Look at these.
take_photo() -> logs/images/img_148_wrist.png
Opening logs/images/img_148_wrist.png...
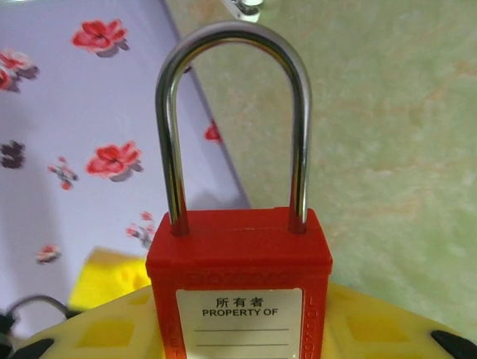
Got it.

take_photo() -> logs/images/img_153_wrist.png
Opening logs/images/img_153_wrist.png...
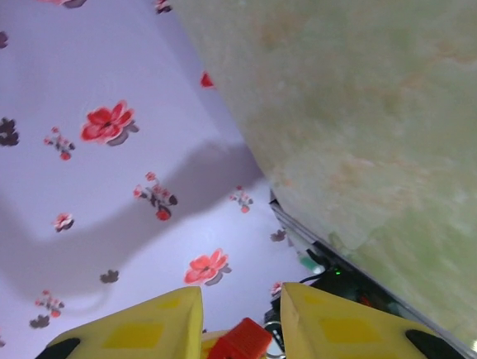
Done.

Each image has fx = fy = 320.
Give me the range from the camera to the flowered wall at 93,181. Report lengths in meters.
roughly 0.685 m

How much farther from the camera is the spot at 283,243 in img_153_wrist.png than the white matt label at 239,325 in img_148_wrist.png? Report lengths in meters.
0.754 m

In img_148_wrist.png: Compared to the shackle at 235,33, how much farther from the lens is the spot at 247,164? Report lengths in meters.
roughly 0.583 m

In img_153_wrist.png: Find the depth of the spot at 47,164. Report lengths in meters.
roughly 0.656 m

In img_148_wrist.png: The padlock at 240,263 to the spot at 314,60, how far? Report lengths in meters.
roughly 0.344 m

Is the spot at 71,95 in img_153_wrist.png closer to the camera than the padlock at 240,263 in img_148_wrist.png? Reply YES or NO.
NO

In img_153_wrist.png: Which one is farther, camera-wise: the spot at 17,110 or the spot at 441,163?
the spot at 17,110

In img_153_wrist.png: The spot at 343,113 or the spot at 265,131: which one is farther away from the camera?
the spot at 265,131

